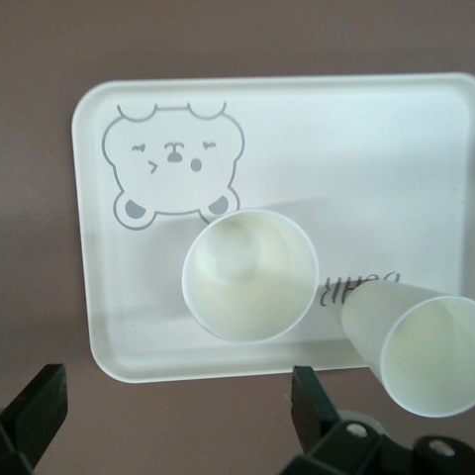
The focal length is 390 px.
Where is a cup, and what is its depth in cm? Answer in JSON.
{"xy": [433, 345], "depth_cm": 26.4}
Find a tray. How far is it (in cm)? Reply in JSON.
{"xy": [376, 162], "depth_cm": 28.9}
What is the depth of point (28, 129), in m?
0.28
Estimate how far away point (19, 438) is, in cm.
11.6
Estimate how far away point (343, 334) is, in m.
0.31
